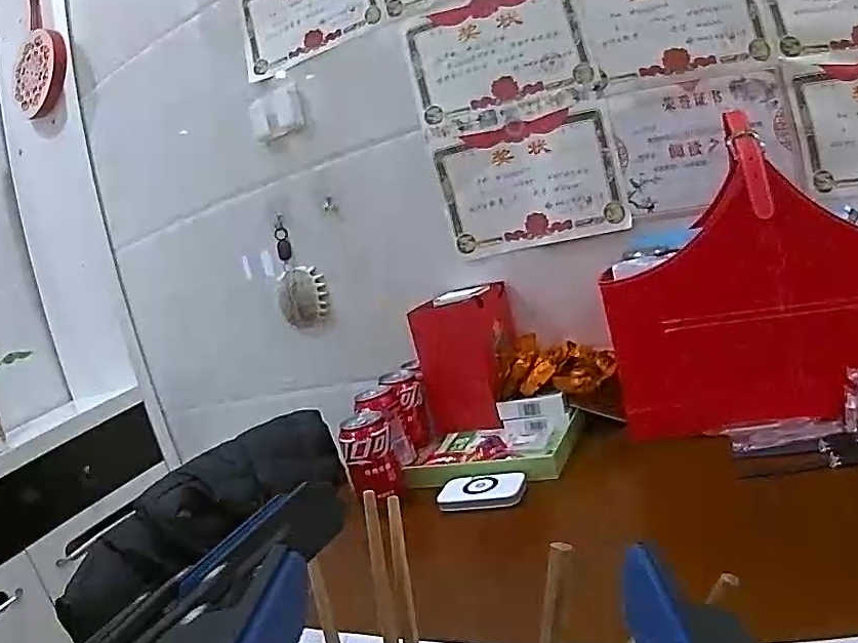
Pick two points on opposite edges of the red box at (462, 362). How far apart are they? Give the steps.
Physical size ≈ 11.7 cm
Edge pixels: (422, 371), (503, 353)
Apparent size = √((503 − 422)² + (371 − 353)²) = 83 px
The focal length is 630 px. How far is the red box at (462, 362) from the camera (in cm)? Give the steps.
Distance from the camera = focal length × physical size / apparent size = 630 × 11.7 / 83 = 88.8 cm
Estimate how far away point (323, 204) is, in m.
1.031
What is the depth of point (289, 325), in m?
1.139
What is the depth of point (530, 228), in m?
0.922
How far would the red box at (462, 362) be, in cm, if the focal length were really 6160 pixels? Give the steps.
Distance from the camera = focal length × physical size / apparent size = 6160 × 11.7 / 83 = 868.3 cm
